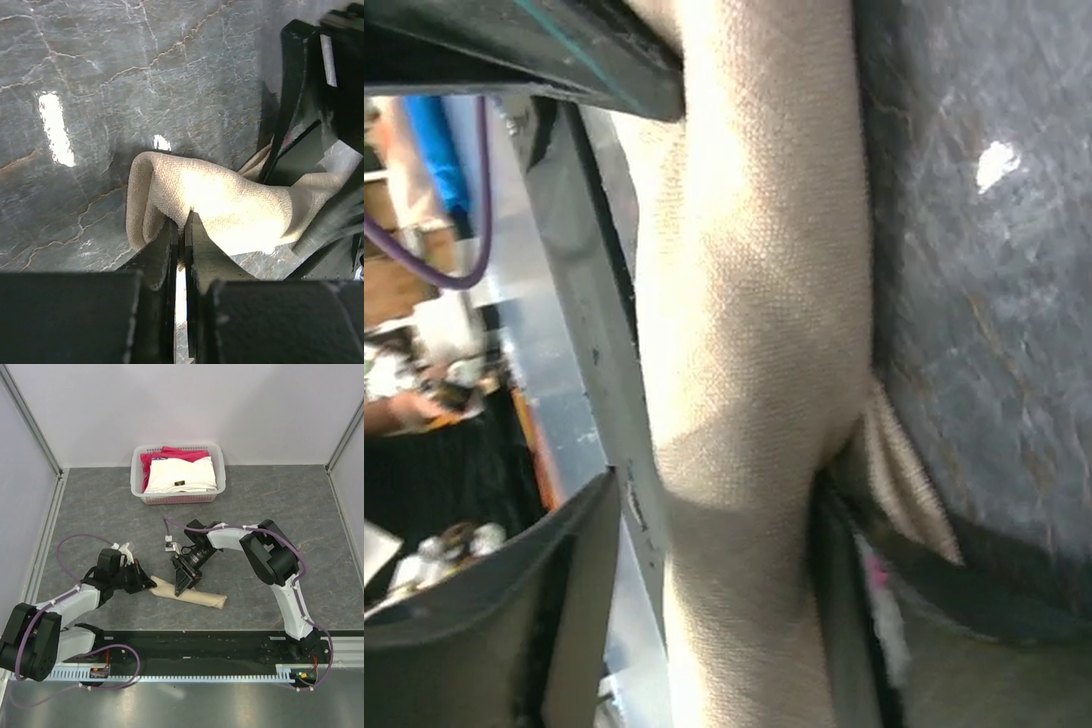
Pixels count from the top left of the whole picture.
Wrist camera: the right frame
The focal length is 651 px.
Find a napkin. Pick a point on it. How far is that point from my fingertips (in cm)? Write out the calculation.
Where the fingertips would meet: pixel (713, 489), depth ≈ 14.9 cm
Napkin: pixel (760, 331), depth ≈ 11.1 cm
Ahead = object depth - fingertip depth = 11.1 - 14.9 = -3.8 cm
Right of the fingertips ≈ 0.8 cm
Down from the fingertips ≈ -3.2 cm
Total distance = √(ahead² + right² + down²) = √((-3.8)² + 0.8² + (-3.2)²) = 5.0 cm
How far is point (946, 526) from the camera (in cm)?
11.7
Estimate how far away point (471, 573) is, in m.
0.089
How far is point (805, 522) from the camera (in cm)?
12.8
